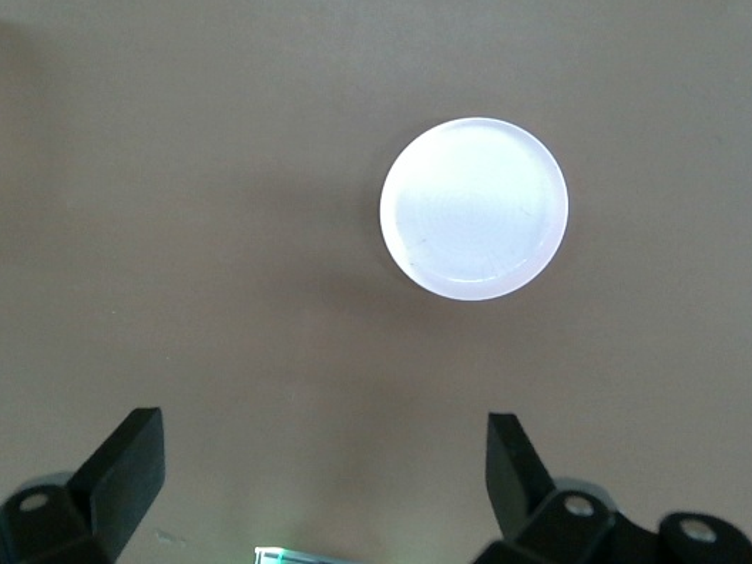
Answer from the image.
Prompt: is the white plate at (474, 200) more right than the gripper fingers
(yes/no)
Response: Yes.

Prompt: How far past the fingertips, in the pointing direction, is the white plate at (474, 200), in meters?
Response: 0.398

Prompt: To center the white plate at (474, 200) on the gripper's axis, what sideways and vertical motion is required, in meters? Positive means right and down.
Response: [0.124, -0.038]

